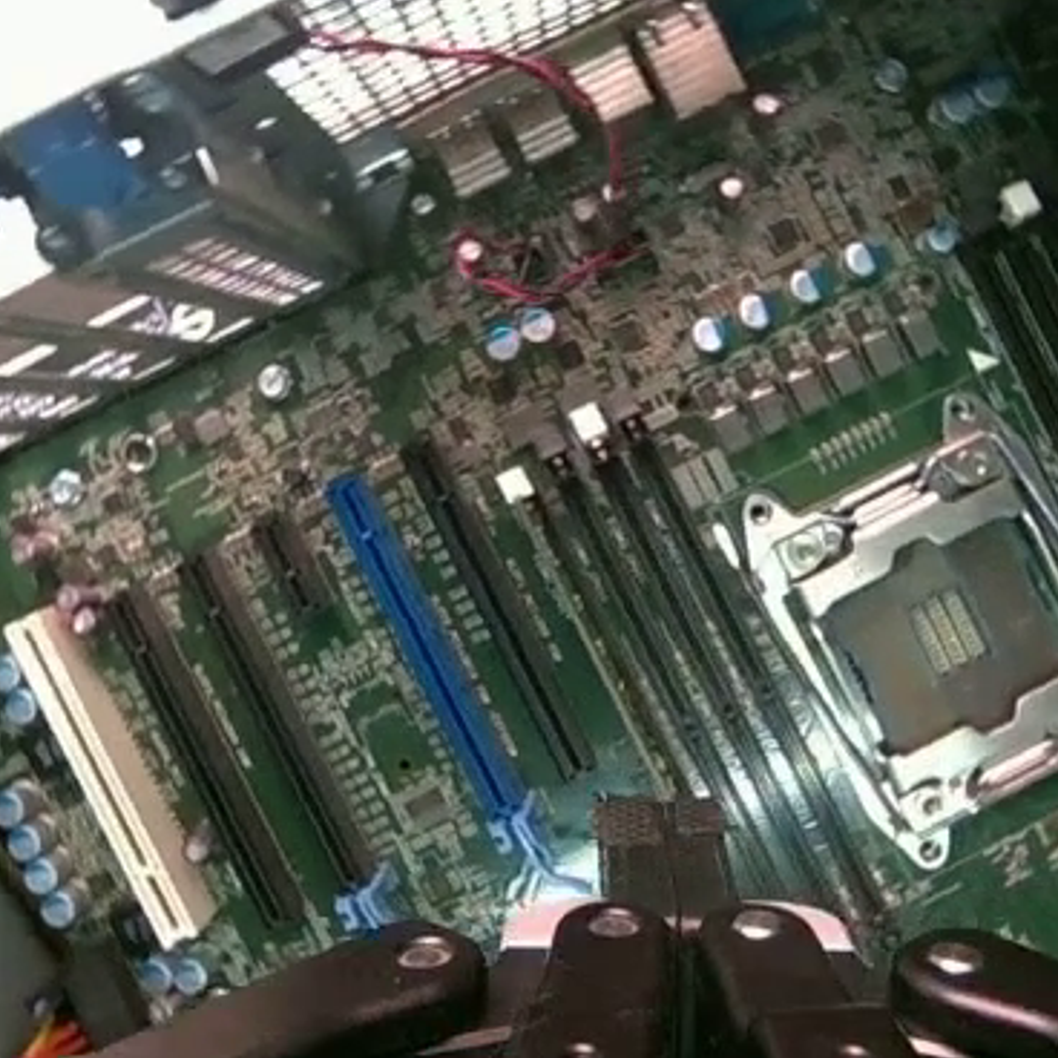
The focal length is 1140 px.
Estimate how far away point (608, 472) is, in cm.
28.0
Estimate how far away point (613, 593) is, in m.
0.280
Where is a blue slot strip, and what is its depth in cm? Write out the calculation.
Location: (363, 524)
Edge pixels: (340, 477), (512, 818)
Size in the image = √((512 − 340)² + (818 − 477)²) = 382 px
True size ≈ 9.2 cm
Distance from the camera = focal length × true size / size in the image = 1140 × 9.2 / 382 = 27.5 cm
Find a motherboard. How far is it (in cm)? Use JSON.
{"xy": [861, 524], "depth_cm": 27.8}
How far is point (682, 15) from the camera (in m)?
0.254
